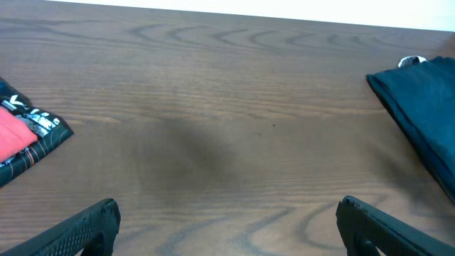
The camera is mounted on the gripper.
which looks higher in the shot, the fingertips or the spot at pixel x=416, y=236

The fingertips.

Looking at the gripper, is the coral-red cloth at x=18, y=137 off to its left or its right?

Left.

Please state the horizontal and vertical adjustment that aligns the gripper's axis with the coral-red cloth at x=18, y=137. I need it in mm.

Left: 290 millimetres and down: 77 millimetres.

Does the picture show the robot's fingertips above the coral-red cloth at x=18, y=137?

No.

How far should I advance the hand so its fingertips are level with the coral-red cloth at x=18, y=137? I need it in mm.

204 millimetres.

